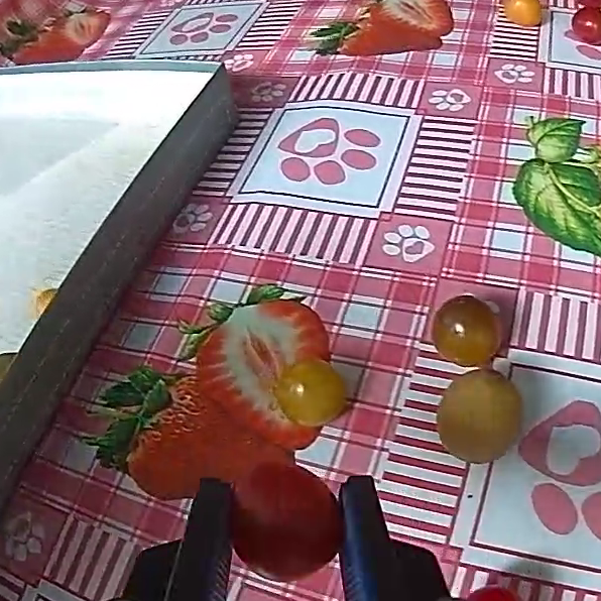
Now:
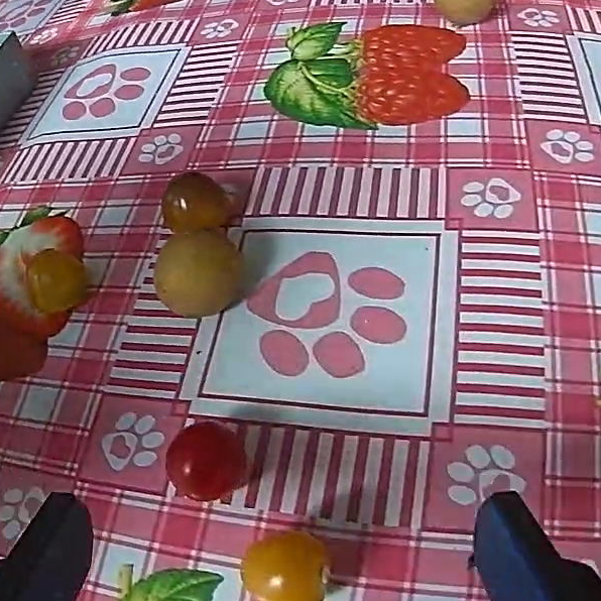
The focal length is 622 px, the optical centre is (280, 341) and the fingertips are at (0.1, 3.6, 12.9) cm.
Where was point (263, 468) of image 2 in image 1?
out of view
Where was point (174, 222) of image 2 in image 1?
[447, 345]
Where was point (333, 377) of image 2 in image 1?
[598, 539]
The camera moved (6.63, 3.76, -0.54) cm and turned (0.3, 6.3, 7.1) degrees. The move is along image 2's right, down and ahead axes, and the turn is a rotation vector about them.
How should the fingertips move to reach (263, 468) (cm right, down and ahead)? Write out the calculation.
Same point in image 1: out of view, so can't triangulate
Estimated depth: about 16.0 cm
Right of the camera = (x - centre x) * depth / focal length = (263 - 280) * 16.0 / 622 = -0.4 cm
Down from the camera = (y - centre y) * depth / focal length = (468 - 341) * 16.0 / 622 = 3.3 cm
From the fingertips = (right, down, depth) - fingertips = (-0.4, 3.3, 16.0) - (0.1, 3.6, 12.9) = (-0.5, -0.3, 3.1) cm
Would closing now pinch that exact spot? no
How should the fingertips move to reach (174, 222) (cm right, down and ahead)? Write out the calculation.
Same point in image 1: (447, 345)
Lens distortion: small
Corrected for the turn = (447, 345) rotated by (-0.3, -6.3, -7.1) degrees = (375, 332)
Shift in x = 375 - 174 = 201 px
Pixels from centre = 375 - 280 = 95 px
Depth = (focal length * move right - pixels from centre * move ahead) / shift = (622 * 6.63 - 95 * (-0.54)) / 201 = (4123.86 - (-51.3)) / 201 = 4175.16 / 201 = 20.8 cm
Right of the camera: about -3.6 cm
Down from the camera: about -4.1 cm
From the fingertips = (right, down, depth) - fingertips = (-3.6, -4.1, 20.8) - (0.1, 3.6, 12.9) = (-3.7, -7.7, 7.9) cm
Would closing now pinch that exact spot? no
